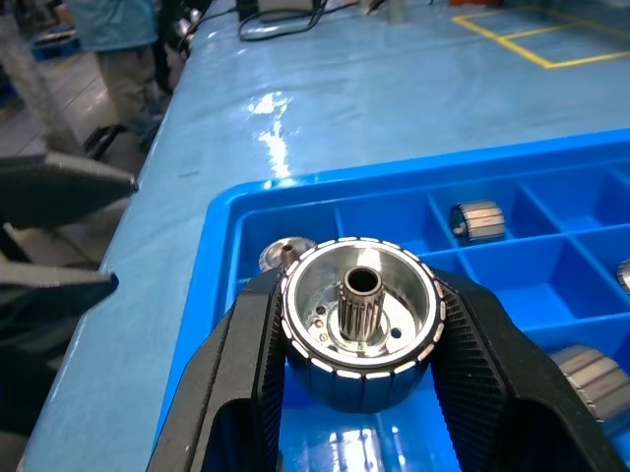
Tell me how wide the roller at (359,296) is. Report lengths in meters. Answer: The span of the roller at (359,296) from edge to edge is 0.03 m.
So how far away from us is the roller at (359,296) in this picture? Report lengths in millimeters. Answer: The roller at (359,296) lies at roughly 76 mm from the camera.
